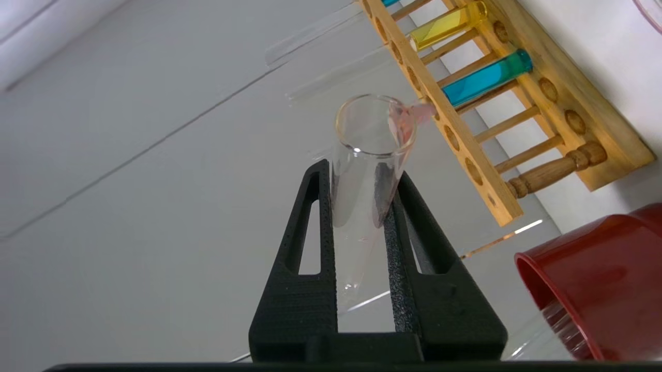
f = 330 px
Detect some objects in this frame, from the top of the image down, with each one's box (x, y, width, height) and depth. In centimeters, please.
- wooden test tube rack: [360, 0, 295, 226]; 21.5 cm
- test tube with yellow liquid: [287, 0, 200, 104]; 27.2 cm
- red plastic cup: [515, 204, 147, 157]; 18.4 cm

